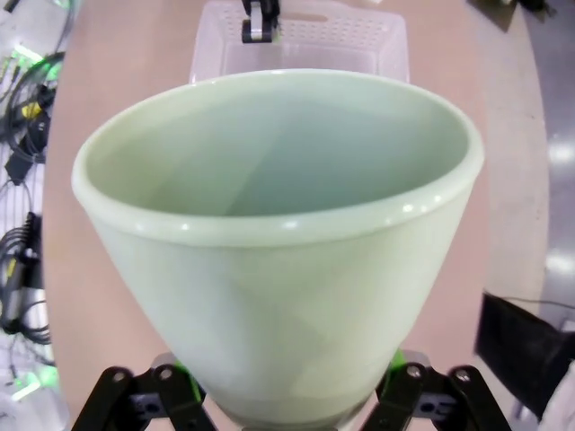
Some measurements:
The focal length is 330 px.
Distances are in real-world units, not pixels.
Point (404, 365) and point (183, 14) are 45.1 centimetres apart.
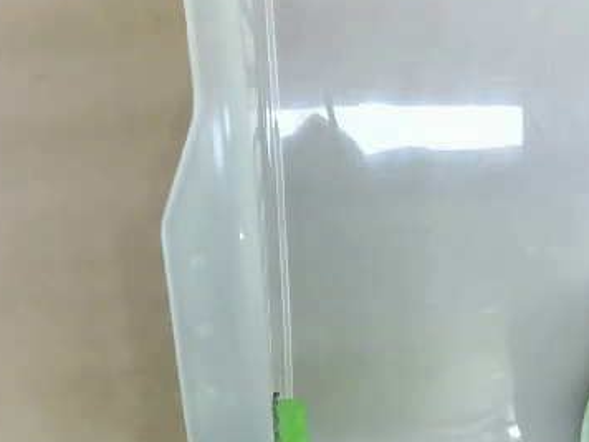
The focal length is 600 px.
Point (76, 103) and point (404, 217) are 9.5 centimetres apart.
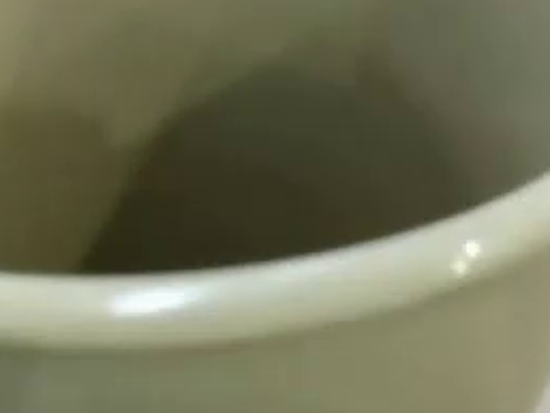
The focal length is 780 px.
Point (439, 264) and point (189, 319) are 1.5 centimetres apart.
